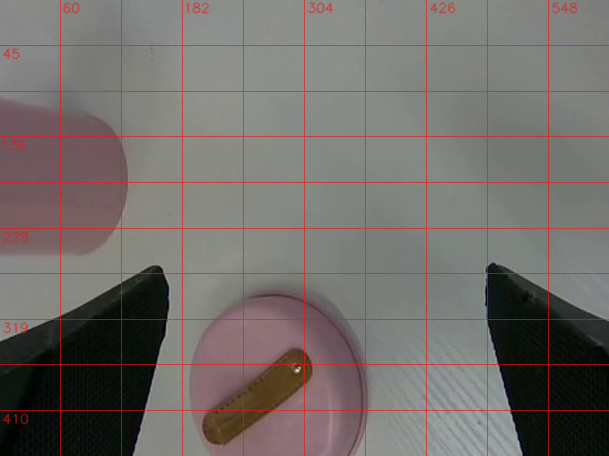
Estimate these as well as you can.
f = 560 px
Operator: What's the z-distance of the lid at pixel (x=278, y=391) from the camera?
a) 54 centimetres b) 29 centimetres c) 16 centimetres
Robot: b
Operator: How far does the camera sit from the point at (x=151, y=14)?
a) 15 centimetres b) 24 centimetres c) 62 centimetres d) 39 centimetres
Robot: d
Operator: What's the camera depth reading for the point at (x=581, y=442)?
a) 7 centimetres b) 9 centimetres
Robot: b
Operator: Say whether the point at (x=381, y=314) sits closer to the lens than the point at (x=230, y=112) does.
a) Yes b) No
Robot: a
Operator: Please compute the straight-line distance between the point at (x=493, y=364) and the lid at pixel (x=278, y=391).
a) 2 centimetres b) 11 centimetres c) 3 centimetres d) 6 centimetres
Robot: b
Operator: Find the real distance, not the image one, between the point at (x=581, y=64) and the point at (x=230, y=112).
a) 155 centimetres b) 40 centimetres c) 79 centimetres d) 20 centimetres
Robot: d
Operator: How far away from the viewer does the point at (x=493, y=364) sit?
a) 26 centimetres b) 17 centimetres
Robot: a
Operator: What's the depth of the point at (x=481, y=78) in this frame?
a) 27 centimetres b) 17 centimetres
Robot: a
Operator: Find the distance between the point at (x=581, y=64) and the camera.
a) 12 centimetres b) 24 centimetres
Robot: b
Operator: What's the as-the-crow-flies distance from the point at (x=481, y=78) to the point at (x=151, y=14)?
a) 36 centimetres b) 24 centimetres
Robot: b
